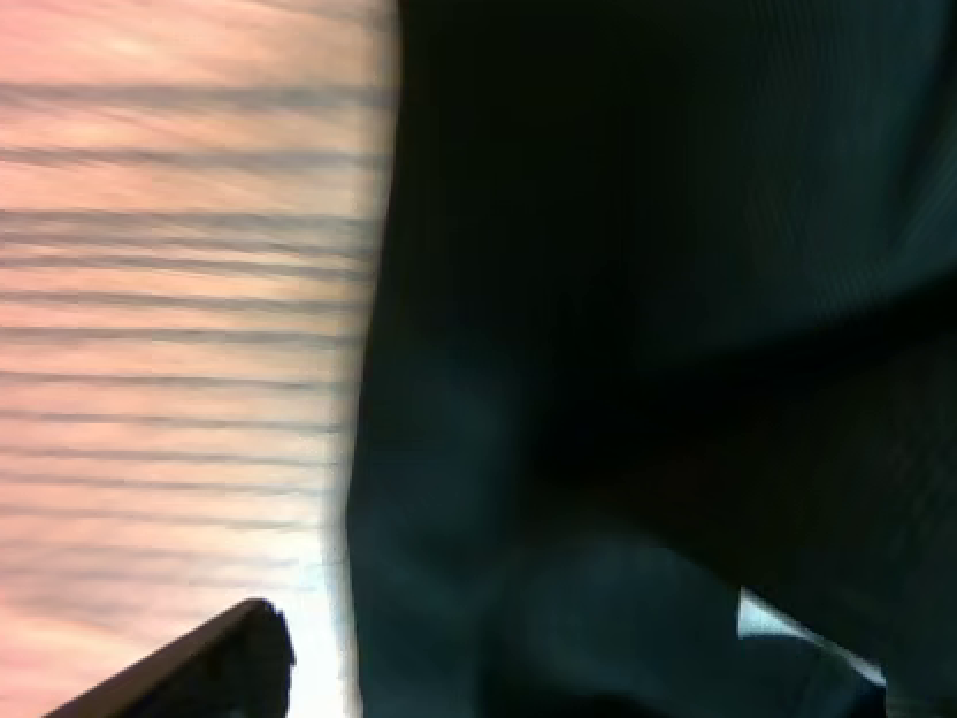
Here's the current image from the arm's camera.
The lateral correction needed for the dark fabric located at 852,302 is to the right.
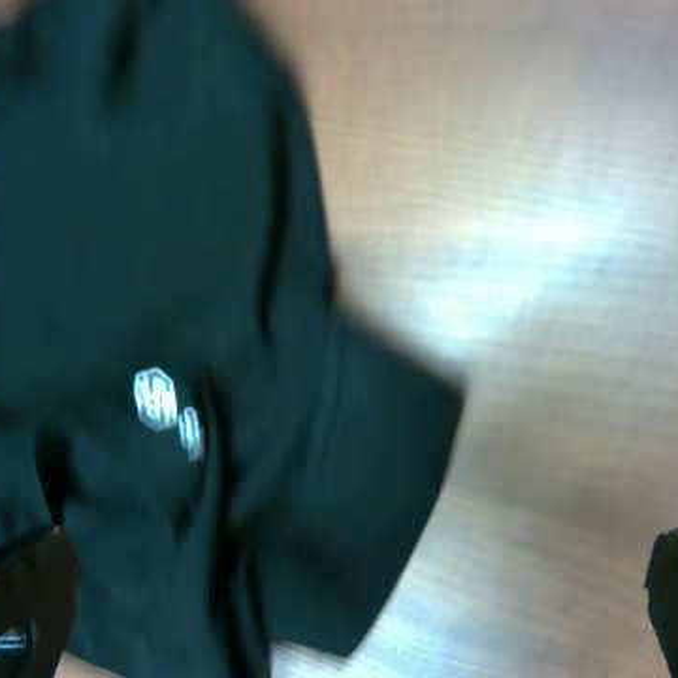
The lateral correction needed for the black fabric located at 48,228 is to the left.
